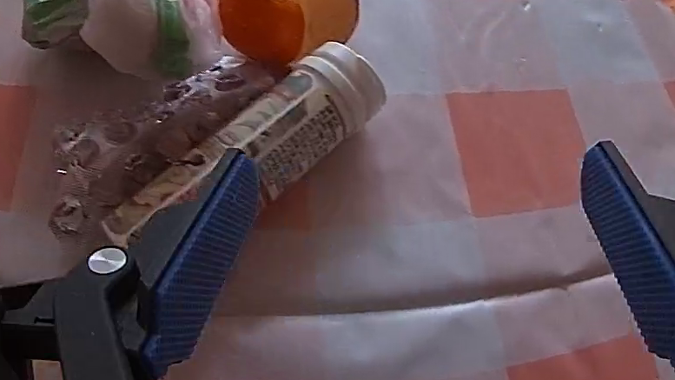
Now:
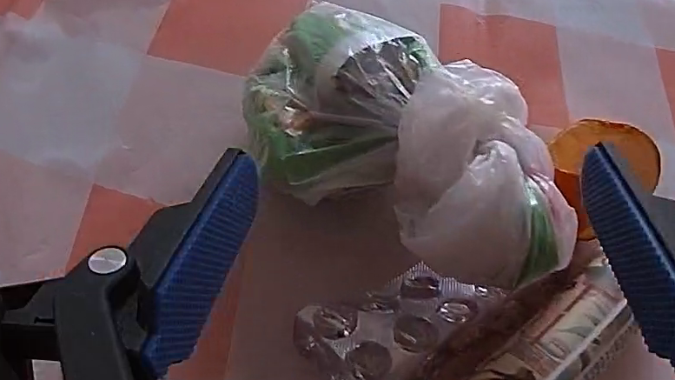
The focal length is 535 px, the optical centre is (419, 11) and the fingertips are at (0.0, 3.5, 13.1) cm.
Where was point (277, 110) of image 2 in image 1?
out of view
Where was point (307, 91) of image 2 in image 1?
out of view
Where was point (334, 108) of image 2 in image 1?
out of view
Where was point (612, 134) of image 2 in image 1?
out of view
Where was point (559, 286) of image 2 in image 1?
[249, 96]
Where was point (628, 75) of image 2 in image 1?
out of view
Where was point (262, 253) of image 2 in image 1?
[44, 100]
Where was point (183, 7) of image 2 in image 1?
out of view
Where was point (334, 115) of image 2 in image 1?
out of view
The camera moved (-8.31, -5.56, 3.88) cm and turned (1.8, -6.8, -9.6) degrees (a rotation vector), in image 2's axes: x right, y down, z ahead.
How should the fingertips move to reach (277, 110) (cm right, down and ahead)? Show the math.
Same point in image 1: out of view, so can't triangulate
Estimated depth ≈ 14.3 cm
Right of the camera = (x - centre x) * depth / focal length = (277 - 419) * 14.3 / 535 = -3.8 cm
Down from the camera = (y - centre y) * depth / focal length = (110 - 11) * 14.3 / 535 = 2.6 cm
From the fingertips = (right, down, depth) - fingertips = (-3.8, 2.6, 14.3) - (0.0, 3.5, 13.1) = (-3.8, -0.9, 1.2) cm
If I closed now, would that point be between the fingertips? maybe
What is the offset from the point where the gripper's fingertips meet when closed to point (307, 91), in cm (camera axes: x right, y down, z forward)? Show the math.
Same point in image 1: out of view, so can't triangulate
Estimated depth ≈ 14.2 cm
Right of the camera = (x - centre x) * depth / focal length = (307 - 419) * 14.2 / 535 = -3.0 cm
Down from the camera = (y - centre y) * depth / focal length = (91 - 11) * 14.2 / 535 = 2.1 cm
From the fingertips = (right, down, depth) - fingertips = (-3.0, 2.1, 14.2) - (0.0, 3.5, 13.1) = (-3.0, -1.4, 1.1) cm
If I closed now, would that point be between the fingertips? maybe
